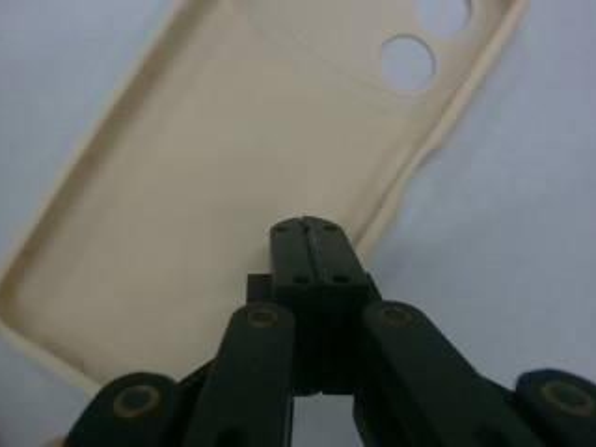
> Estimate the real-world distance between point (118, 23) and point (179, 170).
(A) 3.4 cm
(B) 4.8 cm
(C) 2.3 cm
B
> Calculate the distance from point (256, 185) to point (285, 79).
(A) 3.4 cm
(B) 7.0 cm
A
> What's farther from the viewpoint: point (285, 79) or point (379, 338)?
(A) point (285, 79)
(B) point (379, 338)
A
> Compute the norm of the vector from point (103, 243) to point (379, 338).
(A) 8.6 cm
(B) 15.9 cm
A
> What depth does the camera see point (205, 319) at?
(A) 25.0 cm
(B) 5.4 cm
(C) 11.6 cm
C
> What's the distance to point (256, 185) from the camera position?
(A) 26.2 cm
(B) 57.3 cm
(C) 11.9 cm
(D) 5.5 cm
C
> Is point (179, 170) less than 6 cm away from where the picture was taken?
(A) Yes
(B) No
B
